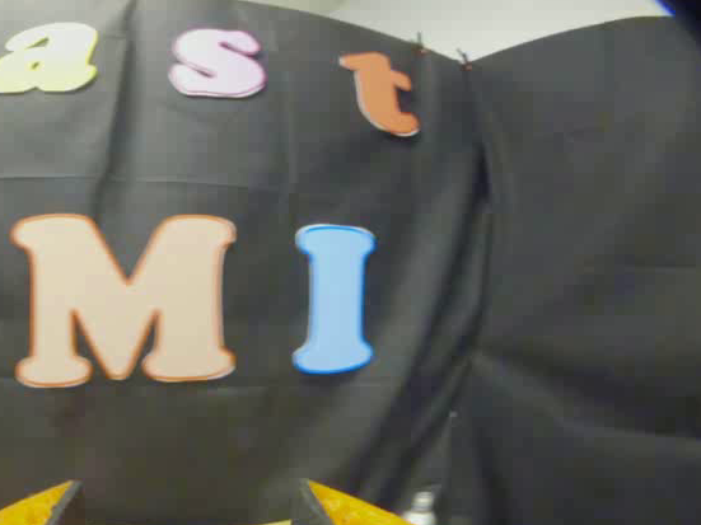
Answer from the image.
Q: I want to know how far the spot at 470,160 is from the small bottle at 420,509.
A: The distance from the spot at 470,160 to the small bottle at 420,509 is 0.923 m.
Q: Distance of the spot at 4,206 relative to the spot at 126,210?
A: Going straight from the spot at 126,210 to the spot at 4,206 covers 0.216 m.
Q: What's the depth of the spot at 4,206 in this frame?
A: Measured from the camera, the spot at 4,206 is 0.508 m away.
